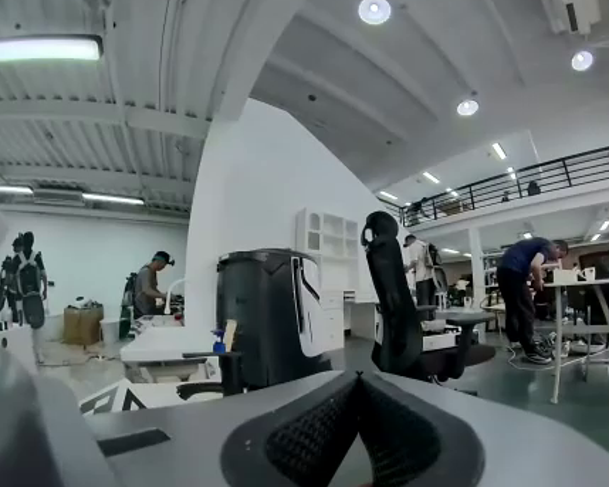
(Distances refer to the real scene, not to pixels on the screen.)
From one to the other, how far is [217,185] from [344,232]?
201.6 cm

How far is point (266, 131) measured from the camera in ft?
10.63

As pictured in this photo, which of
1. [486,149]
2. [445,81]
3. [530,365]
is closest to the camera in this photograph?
[530,365]

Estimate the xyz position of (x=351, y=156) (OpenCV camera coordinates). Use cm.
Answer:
(168.0, -335.7, 790.6)

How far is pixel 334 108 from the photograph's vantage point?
230.80 inches

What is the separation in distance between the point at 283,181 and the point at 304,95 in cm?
396.6

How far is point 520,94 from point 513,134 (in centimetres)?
111.6

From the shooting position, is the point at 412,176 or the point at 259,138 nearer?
the point at 259,138

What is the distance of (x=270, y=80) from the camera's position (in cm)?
512.4

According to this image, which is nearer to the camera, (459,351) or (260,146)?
(459,351)

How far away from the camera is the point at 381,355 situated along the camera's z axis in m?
0.90

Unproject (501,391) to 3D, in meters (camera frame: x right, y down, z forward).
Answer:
(1.260, 0.985, 0.829)

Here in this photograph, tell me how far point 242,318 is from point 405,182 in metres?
8.19

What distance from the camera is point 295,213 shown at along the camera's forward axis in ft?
10.56

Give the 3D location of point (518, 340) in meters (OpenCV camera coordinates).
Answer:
(1.970, 0.893, 1.242)

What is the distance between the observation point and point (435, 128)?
18.199 ft

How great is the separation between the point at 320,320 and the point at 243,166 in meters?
2.25

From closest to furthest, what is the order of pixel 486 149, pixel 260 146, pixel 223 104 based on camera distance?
pixel 223 104
pixel 260 146
pixel 486 149

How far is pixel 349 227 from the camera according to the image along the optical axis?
11.222 feet

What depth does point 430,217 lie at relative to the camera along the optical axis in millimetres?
5998

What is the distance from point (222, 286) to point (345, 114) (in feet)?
20.78

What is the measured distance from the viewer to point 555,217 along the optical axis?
9.174 ft

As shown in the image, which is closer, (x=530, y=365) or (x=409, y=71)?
(x=530, y=365)
